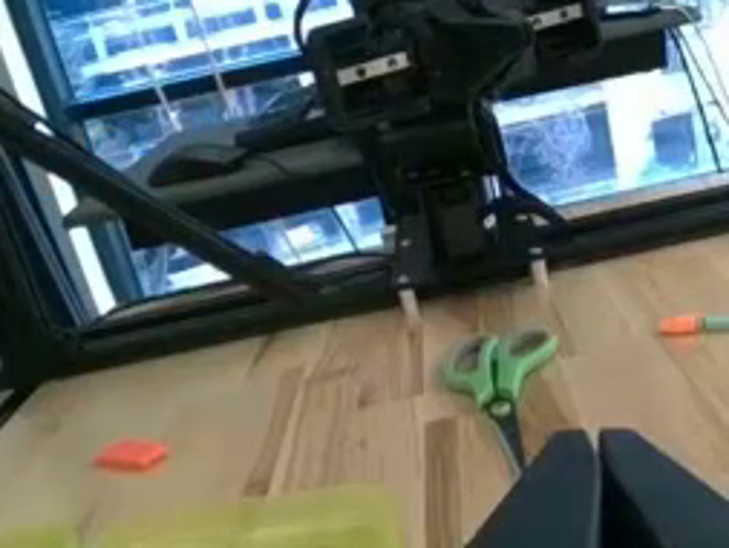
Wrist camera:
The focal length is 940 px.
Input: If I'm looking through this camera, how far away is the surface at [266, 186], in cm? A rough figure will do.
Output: Maybe 77 cm.
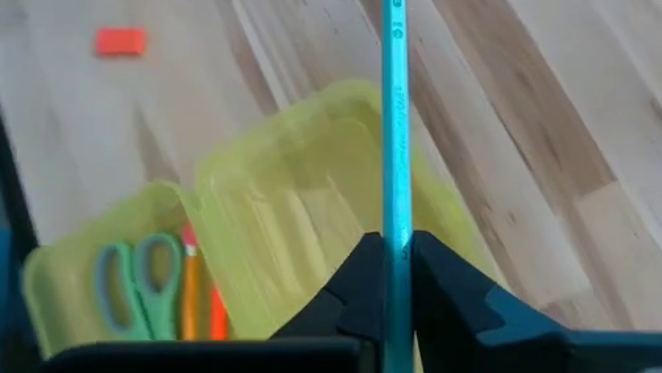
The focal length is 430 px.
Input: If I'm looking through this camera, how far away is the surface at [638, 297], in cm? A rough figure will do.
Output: Maybe 24 cm.
